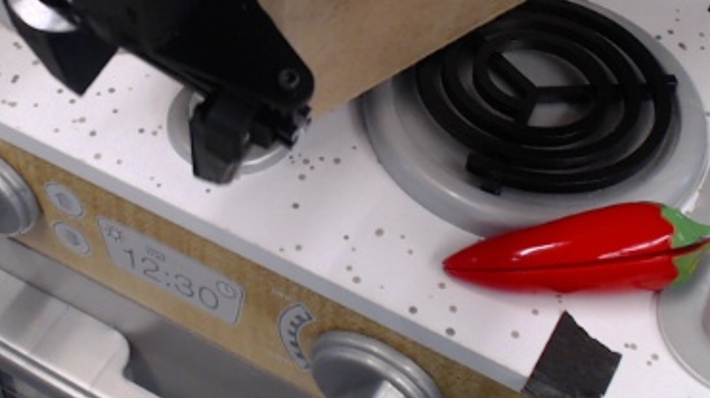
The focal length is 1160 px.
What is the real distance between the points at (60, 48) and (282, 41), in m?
0.082
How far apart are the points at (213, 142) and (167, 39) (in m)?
0.033
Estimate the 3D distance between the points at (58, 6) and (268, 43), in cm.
6.9
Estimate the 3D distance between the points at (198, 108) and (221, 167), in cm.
2.6
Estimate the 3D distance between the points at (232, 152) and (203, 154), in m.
0.018
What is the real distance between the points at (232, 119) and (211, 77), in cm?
1.5
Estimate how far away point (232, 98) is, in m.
0.297
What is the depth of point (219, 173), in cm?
32.7
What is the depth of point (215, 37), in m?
0.290
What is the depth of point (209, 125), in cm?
29.7
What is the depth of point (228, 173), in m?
0.324
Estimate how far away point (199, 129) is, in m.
0.303
